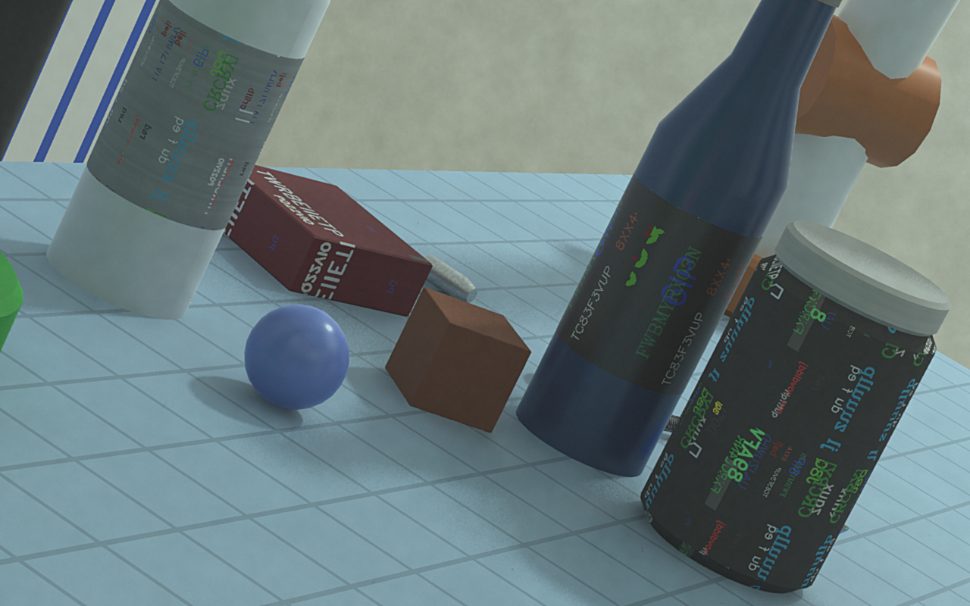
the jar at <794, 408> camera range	1.18 metres
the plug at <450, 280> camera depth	1.42 metres
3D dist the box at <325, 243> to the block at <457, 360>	0.11 metres
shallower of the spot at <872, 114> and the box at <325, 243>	The box at <325, 243>
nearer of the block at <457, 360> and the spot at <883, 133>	The block at <457, 360>
